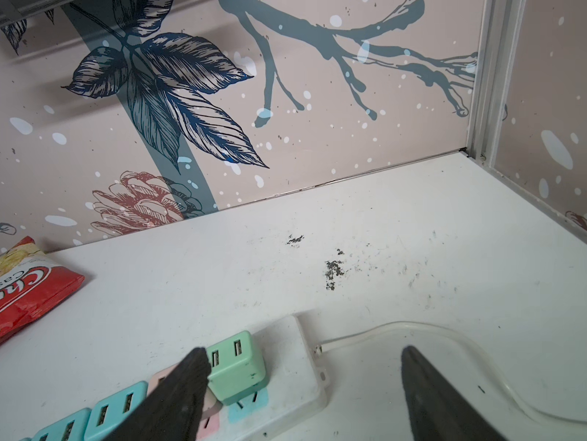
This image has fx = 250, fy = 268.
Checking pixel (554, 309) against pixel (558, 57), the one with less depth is pixel (554, 309).
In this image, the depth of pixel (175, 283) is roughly 15.7in.
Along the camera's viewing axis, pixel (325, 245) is 14.6in out.
